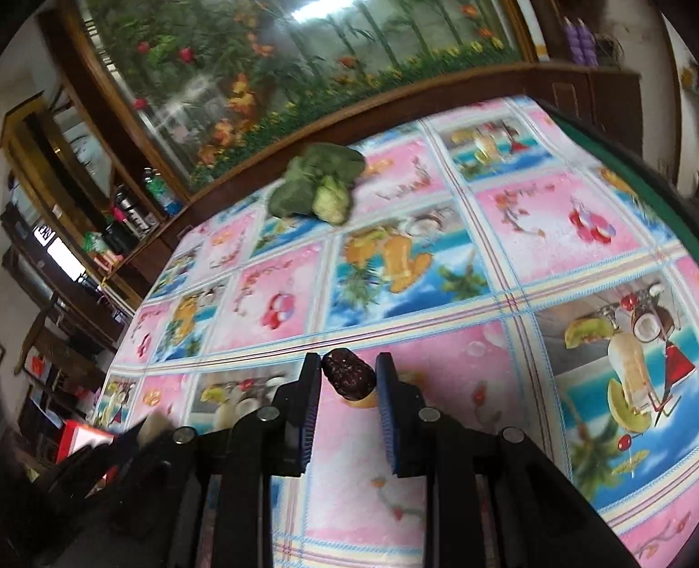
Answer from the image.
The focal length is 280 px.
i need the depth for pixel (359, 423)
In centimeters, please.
It's 15.2 centimeters away.

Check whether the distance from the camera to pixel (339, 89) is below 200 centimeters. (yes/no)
Yes

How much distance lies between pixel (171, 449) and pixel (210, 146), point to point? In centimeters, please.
Around 143.3 centimeters.

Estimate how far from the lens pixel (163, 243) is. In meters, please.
It's roughly 1.272 meters from the lens.

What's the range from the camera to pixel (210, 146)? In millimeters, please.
Roughly 1125 millimeters from the viewpoint.

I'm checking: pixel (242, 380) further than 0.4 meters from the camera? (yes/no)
No

